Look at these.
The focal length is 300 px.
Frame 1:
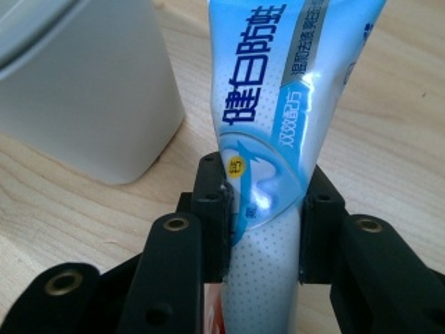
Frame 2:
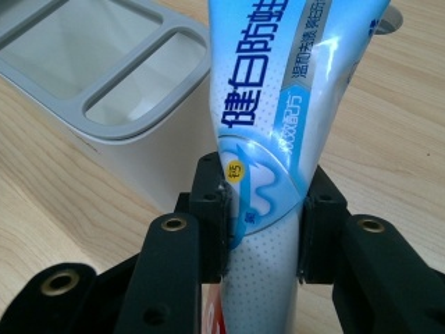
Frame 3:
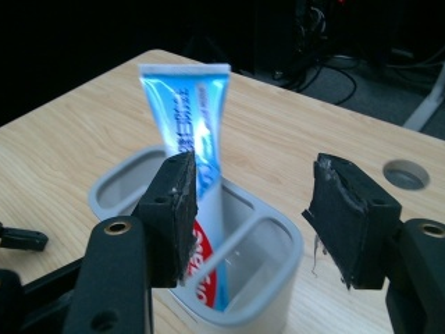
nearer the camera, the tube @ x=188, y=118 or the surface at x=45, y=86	The tube @ x=188, y=118.
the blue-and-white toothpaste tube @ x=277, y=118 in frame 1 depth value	8cm.
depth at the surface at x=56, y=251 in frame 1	17cm.
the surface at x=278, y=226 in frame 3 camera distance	19cm.
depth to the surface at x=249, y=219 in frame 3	19cm.
